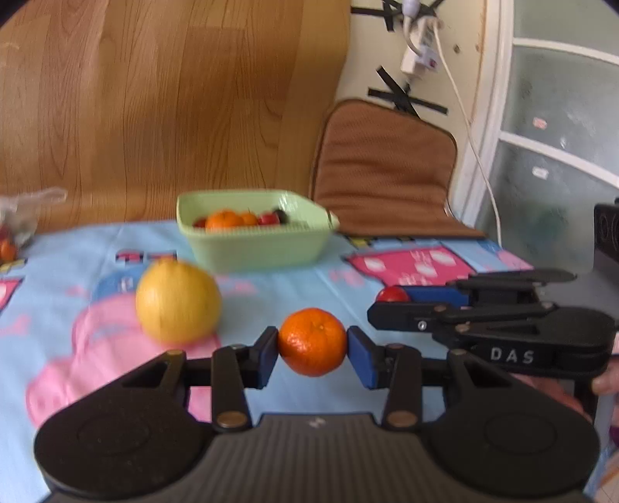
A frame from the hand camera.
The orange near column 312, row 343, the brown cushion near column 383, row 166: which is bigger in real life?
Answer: The brown cushion.
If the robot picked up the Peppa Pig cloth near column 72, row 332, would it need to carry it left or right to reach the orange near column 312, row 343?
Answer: Right.
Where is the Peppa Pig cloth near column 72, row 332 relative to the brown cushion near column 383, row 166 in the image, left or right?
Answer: Left.
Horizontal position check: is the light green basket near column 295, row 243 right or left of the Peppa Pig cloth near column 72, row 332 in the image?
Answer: Right.
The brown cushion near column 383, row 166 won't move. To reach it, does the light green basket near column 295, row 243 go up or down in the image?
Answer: Up.
